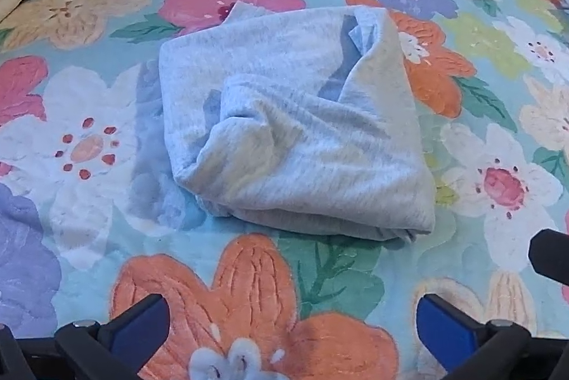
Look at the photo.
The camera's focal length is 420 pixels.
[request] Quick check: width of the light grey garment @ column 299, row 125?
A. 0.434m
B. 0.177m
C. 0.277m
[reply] B. 0.177m
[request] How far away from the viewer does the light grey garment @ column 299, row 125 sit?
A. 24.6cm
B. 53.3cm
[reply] A. 24.6cm
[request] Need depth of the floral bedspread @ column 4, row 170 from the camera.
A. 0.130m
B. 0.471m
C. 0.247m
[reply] C. 0.247m
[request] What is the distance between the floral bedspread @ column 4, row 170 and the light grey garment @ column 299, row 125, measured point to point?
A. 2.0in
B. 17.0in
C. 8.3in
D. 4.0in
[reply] C. 8.3in
